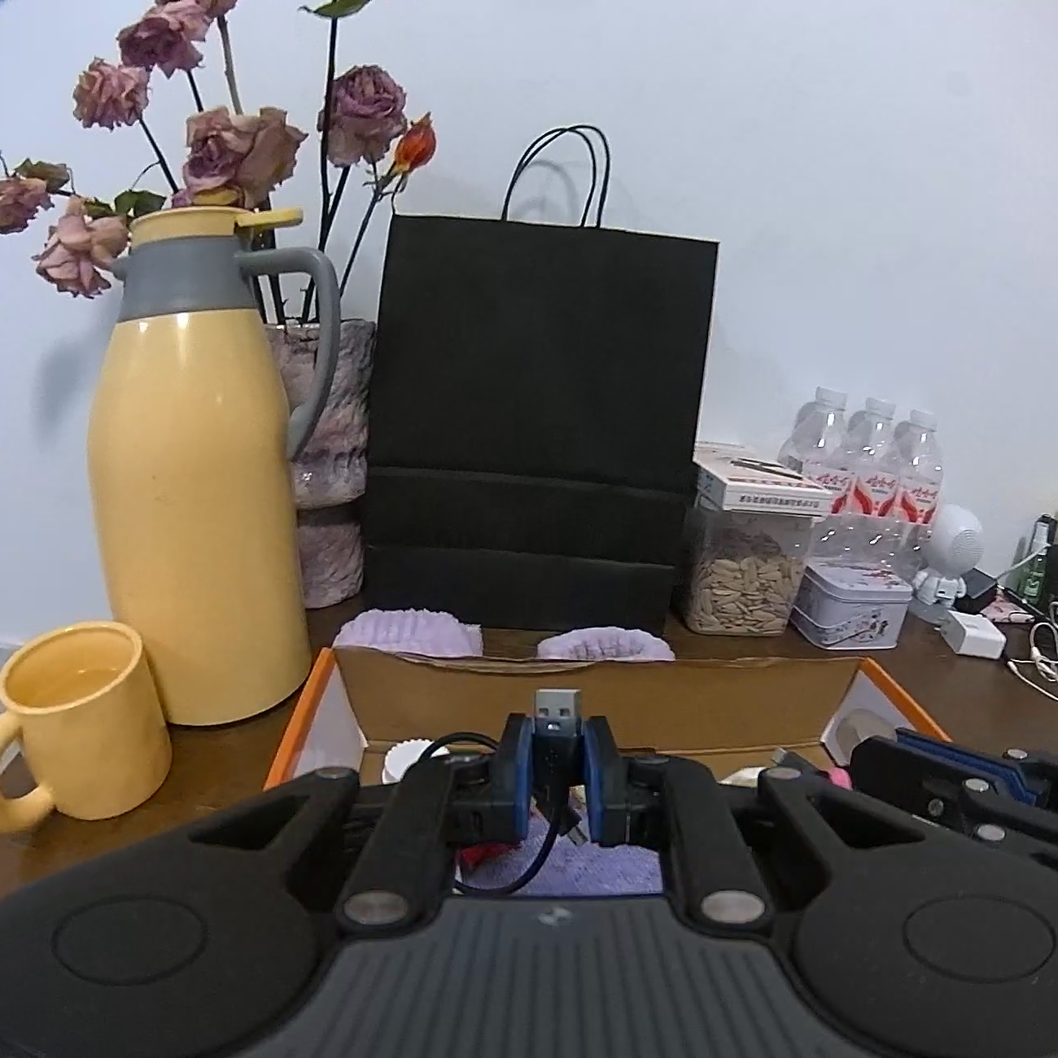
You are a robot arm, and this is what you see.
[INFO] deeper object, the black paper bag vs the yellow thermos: black paper bag
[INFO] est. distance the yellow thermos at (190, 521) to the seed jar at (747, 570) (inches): 16.4
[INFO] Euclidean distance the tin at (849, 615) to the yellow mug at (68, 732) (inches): 22.7
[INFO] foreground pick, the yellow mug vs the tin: yellow mug
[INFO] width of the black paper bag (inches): 9.9
